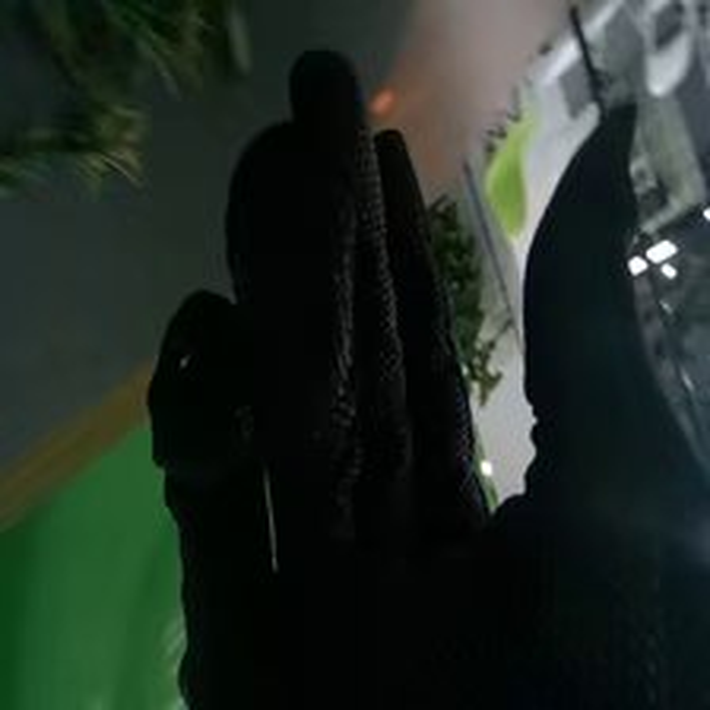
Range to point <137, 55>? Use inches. around 4.5 in
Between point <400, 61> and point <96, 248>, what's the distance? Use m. around 0.179 m
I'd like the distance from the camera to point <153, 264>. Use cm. around 20.5 cm
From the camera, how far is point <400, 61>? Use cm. around 22.7 cm
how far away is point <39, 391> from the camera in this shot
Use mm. around 219 mm
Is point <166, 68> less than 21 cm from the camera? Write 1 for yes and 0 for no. 1
